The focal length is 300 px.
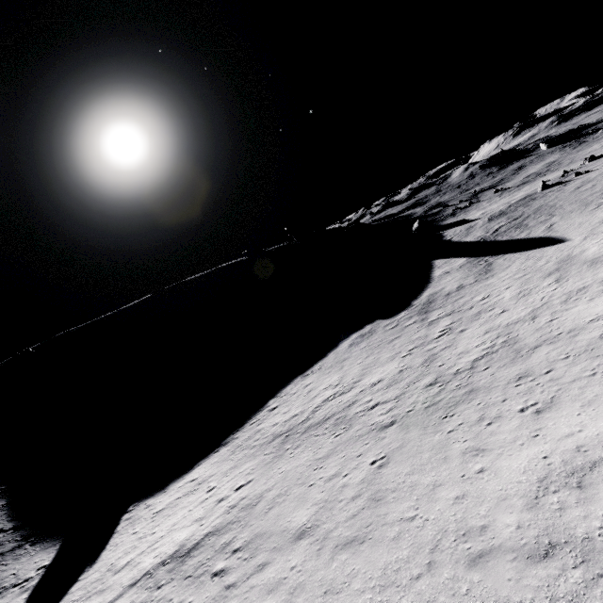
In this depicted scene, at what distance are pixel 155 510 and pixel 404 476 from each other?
20.0 metres

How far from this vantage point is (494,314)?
22.7 meters

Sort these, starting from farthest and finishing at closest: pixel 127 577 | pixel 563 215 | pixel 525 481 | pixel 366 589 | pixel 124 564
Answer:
1. pixel 563 215
2. pixel 124 564
3. pixel 127 577
4. pixel 525 481
5. pixel 366 589

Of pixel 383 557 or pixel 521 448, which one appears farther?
pixel 521 448

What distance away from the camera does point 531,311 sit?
2005 centimetres

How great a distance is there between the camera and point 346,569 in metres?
9.61

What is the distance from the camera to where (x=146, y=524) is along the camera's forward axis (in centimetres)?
2105

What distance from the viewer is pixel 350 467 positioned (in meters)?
14.4

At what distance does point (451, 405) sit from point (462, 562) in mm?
7561

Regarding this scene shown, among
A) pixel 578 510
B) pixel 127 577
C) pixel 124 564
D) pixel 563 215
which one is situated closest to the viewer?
pixel 578 510

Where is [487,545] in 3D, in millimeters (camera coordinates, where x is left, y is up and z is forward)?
(-5063, -6627, 8203)

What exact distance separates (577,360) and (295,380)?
75.9 feet

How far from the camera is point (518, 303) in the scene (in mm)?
22203

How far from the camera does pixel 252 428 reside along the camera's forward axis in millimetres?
26891

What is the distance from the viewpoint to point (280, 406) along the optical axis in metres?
27.7

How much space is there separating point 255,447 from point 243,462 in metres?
1.47

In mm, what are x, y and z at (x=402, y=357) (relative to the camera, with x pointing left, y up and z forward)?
(-7874, -4358, 23438)

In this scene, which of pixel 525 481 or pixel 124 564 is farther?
pixel 124 564

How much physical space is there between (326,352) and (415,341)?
11771 millimetres

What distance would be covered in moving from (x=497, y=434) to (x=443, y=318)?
1658 centimetres

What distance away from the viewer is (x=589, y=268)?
21.6 metres

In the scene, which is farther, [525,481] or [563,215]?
[563,215]

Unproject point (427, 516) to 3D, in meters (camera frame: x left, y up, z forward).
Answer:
(-4.12, -7.06, 9.88)
